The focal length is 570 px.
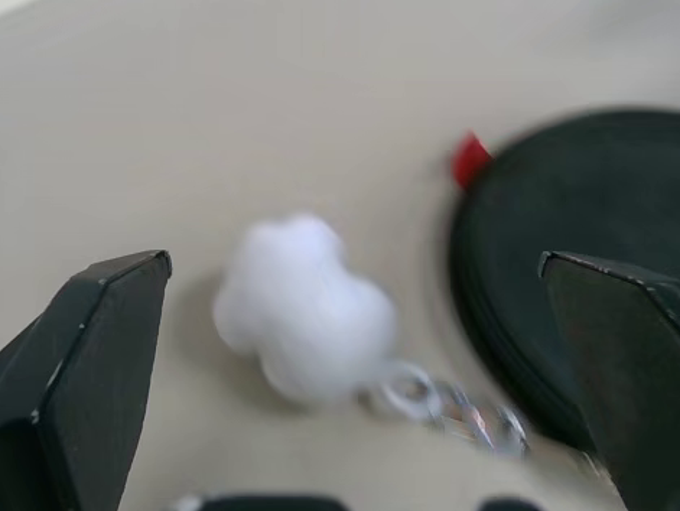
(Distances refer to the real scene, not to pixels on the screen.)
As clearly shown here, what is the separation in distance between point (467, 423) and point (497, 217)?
79 millimetres

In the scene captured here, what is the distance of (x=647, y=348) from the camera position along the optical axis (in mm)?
77

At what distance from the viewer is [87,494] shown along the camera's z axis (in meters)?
0.067

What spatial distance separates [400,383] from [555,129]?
0.441ft

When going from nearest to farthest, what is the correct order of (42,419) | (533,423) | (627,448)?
(42,419) → (627,448) → (533,423)

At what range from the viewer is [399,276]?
0.225 m

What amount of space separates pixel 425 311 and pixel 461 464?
0.056 m

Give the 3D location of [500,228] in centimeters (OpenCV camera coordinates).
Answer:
(6.1, -1.0, 22.0)

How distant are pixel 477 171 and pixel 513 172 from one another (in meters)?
0.016

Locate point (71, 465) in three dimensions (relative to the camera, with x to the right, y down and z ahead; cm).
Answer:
(-3.0, 2.4, 6.3)

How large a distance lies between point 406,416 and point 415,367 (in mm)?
18

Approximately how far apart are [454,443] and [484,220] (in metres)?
0.084

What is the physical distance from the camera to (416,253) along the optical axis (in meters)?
0.232

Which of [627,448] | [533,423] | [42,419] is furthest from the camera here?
[533,423]

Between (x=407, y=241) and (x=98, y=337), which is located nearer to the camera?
(x=98, y=337)

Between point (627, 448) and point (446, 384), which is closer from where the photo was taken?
point (627, 448)

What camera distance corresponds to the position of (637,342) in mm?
79

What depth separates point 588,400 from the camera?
0.093m

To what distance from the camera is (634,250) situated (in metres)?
0.216

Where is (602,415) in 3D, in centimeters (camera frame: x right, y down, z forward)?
(4.0, 2.4, 8.8)

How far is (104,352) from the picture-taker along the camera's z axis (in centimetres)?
7.1

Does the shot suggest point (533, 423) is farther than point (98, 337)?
Yes

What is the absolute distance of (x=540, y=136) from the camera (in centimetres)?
24.8
